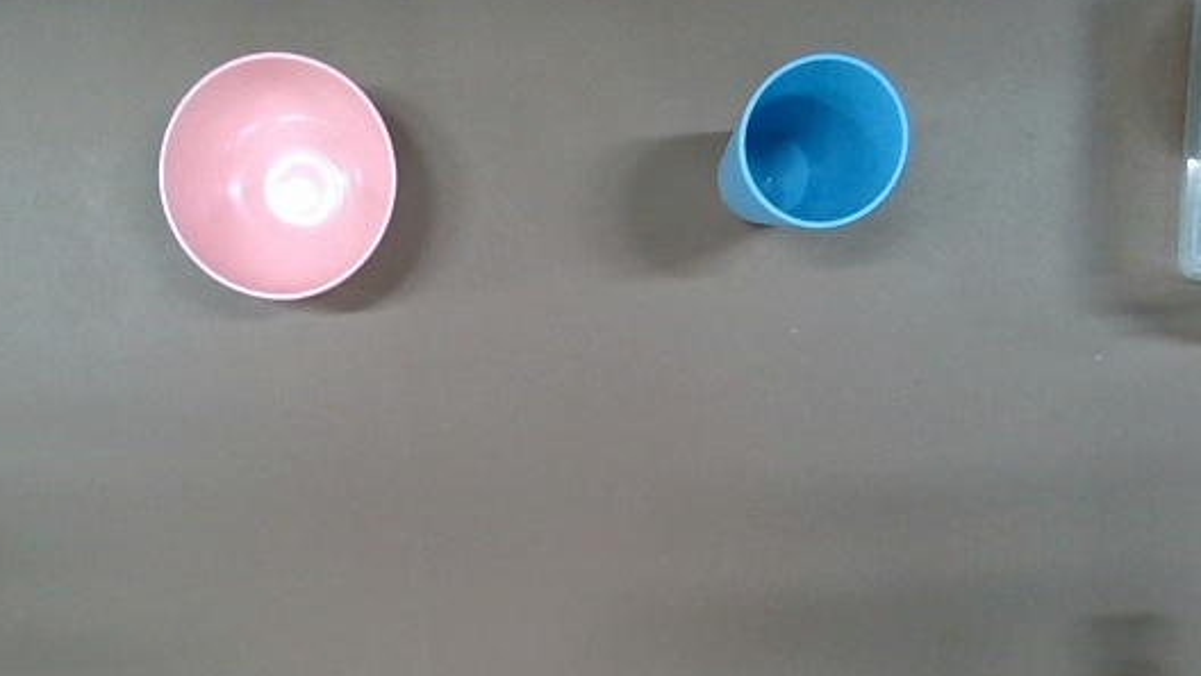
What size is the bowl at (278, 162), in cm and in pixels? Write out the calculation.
Physical span ≈ 13.9 cm
Edge pixels: (277, 53), (277, 299)
Span in the image = 299 - 53 = 246 px
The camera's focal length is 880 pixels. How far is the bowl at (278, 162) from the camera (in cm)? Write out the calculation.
Depth = focal length * physical span / span in the image = 880 * 13.9 / 246 = 49.7 cm
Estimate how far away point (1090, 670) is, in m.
0.577
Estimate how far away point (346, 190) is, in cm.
54.0
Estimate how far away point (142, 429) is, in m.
0.579
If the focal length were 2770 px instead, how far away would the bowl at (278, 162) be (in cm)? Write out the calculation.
Depth = focal length * physical span / span in the image = 2770 * 13.9 / 246 = 156.5 cm
